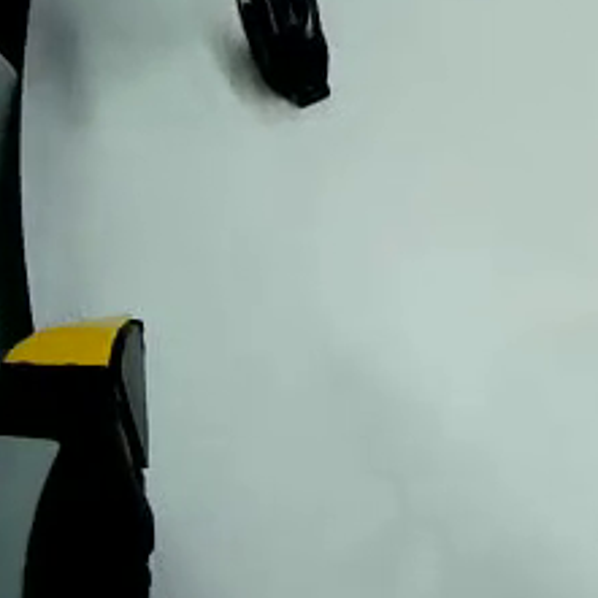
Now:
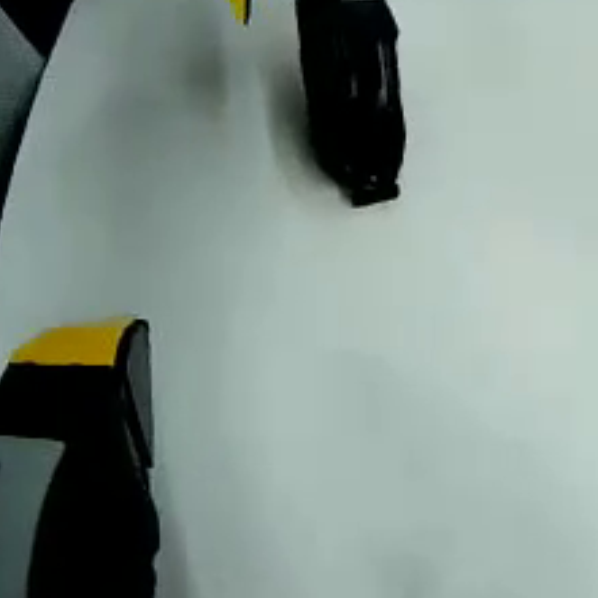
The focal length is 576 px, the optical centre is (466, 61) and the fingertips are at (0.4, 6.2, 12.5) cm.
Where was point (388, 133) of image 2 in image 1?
[315, 55]
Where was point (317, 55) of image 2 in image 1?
[259, 6]
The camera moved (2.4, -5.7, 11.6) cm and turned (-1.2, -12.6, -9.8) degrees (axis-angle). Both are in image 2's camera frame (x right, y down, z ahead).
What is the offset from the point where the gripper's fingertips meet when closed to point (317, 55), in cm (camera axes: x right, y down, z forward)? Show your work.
In image 1: (259, 6)
Lens distortion: too large to triangulate
Estimated depth ≈ 25.7 cm
Right of the camera ≈ -6.8 cm
Down from the camera ≈ -0.3 cm
Offset = (right, down, depth) − fingertips = (-6.8, -0.3, 25.7) − (0.4, 6.2, 12.5) = (-7.2, -6.5, 13.2) cm
If I closed now, would that point be between the fingertips? no
